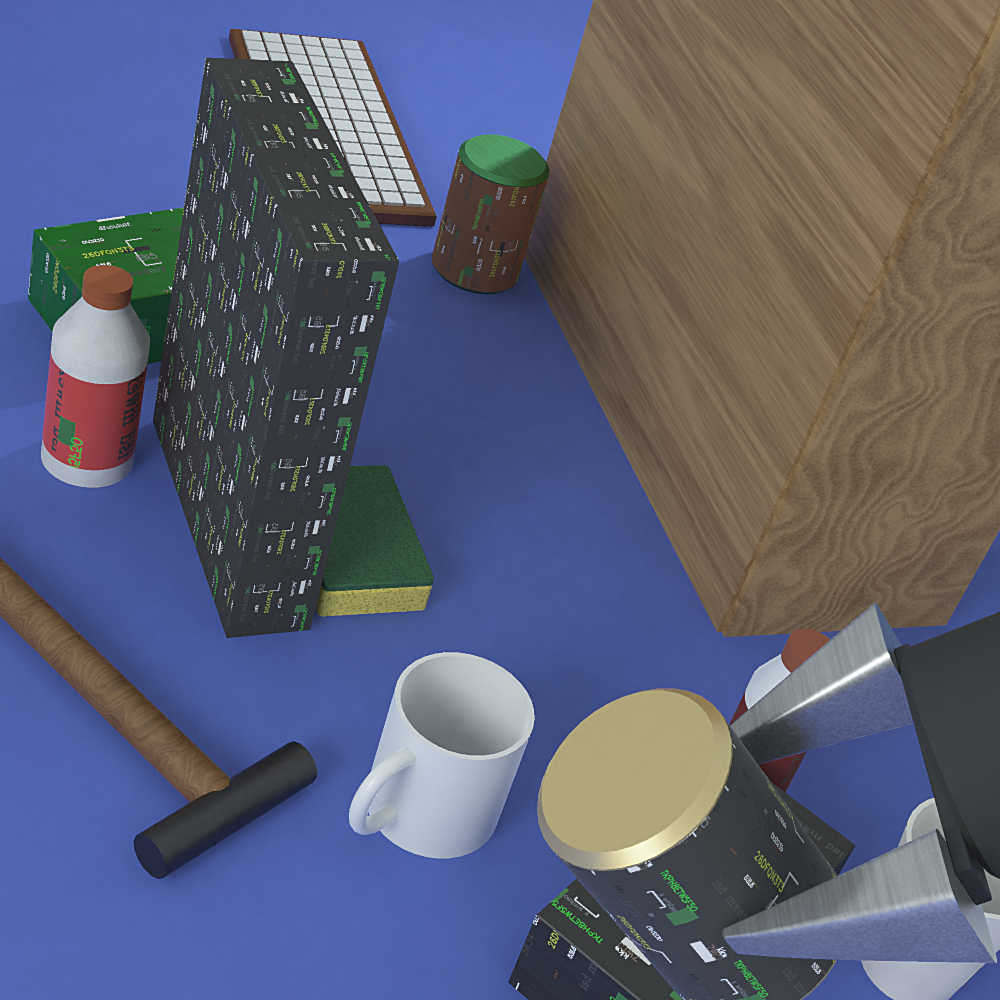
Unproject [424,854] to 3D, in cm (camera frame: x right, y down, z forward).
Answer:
(-4.3, 20.0, 99.9)

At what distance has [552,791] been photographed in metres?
0.61

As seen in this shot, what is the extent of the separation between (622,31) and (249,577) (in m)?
0.53

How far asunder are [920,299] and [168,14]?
922mm

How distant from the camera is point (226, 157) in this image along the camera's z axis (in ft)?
3.36

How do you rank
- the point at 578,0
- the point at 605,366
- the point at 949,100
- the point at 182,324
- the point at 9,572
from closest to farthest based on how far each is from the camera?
the point at 949,100 → the point at 9,572 → the point at 182,324 → the point at 605,366 → the point at 578,0

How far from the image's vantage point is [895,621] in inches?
49.09

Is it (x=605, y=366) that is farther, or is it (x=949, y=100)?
(x=605, y=366)

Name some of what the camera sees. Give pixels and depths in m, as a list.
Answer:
- box (268, 342): 0.974 m
- hammer (157, 740): 0.987 m

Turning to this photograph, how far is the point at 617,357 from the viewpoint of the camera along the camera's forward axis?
1340 millimetres

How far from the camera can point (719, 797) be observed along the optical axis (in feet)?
1.90

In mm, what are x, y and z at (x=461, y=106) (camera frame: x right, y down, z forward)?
(-37, -374, 1683)

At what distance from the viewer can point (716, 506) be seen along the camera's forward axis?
3.939ft

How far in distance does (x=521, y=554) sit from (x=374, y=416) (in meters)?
0.16

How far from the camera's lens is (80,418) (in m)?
1.12

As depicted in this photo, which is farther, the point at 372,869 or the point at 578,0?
the point at 578,0

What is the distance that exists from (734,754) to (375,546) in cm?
57.7

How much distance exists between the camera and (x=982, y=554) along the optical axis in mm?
1223
